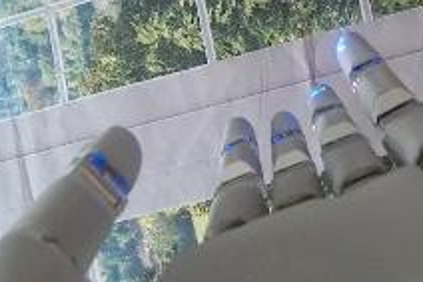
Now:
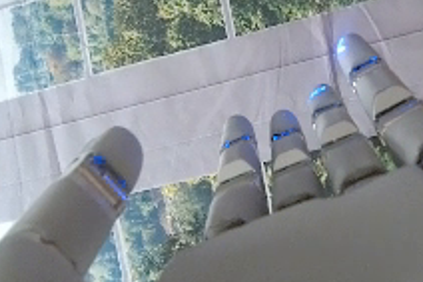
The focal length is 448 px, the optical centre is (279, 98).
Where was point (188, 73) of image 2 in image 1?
[167, 98]
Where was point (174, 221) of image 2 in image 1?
[152, 252]
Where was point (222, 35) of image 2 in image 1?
[202, 59]
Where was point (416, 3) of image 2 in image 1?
[398, 27]
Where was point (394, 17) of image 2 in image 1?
[377, 41]
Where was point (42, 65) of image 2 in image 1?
[16, 91]
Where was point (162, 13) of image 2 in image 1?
[141, 37]
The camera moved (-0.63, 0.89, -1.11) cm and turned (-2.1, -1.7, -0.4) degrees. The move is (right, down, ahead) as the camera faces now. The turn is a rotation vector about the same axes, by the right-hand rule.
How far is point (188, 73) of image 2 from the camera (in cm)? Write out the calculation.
Same point in image 1: (167, 98)
Lens distortion: small
Corrected for the turn = (167, 98) rotated by (2.1, 1.7, 0.4) degrees = (181, 81)
Parallax in y = 81 − 73 = 8 px, too small to triangulate
Depth ≈ 57.5 cm
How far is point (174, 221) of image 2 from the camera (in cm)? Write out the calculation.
Same point in image 1: (152, 252)
Lens distortion: small, but non-square pixels can throw off triangulation
Depth ≈ 57.0 cm
